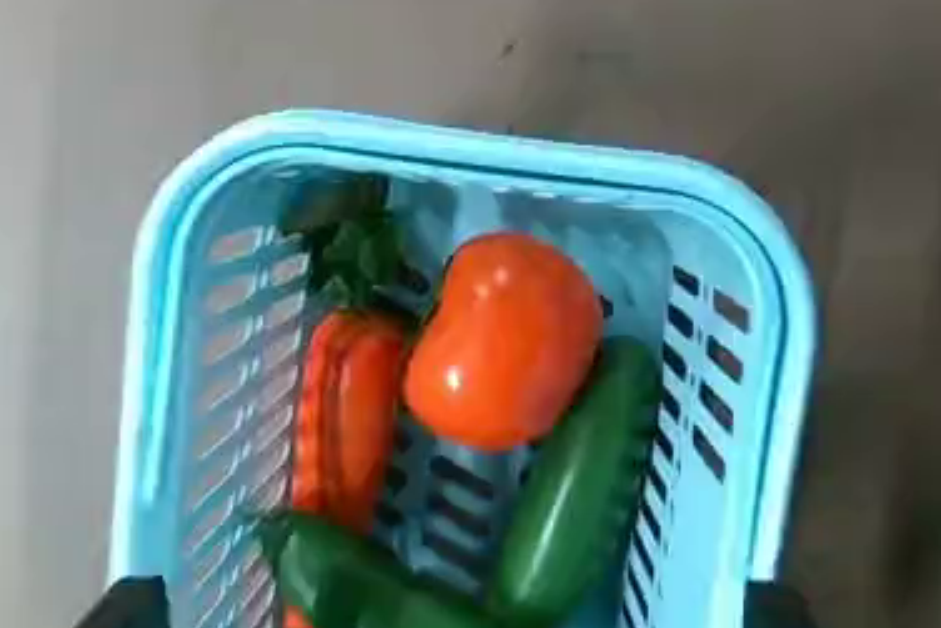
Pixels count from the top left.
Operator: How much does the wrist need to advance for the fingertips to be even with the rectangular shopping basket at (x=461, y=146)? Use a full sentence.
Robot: Only counting the approach direction, the rectangular shopping basket is forward of the fingertip plane by 12.8 cm.
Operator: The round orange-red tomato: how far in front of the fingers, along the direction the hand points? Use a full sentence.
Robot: Along the tool axis, the round orange-red tomato sits beyond the tool tip by 20.4 cm.
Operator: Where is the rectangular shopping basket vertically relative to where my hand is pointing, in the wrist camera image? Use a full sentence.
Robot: The vertical component of the rectangular shopping basket's offset from the gripper axis, in the wrist image, is 6.9 cm up.
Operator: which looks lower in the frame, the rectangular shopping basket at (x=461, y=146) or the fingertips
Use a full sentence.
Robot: In the frame, the fingertips appear lower than the rectangular shopping basket at (x=461, y=146).
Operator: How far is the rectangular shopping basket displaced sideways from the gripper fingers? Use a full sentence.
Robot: The lateral offset of the rectangular shopping basket from the gripper fingertips is 0.7 cm left.
